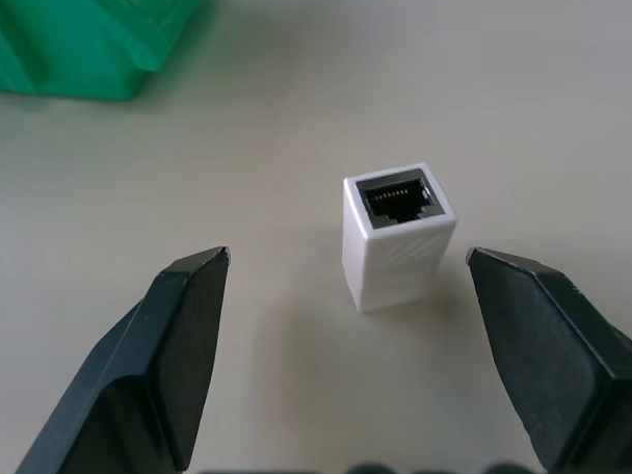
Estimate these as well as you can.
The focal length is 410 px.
Input: Tell me the distance from the camera to point (173, 469). Give it in cm.
Output: 6.8 cm.
Input: Which one is more in the foreground, point (308, 244) or point (410, 252)?
Output: Point (410, 252).
Input: Depth to point (256, 384), please. Give it in cm.
Output: 9.0 cm.
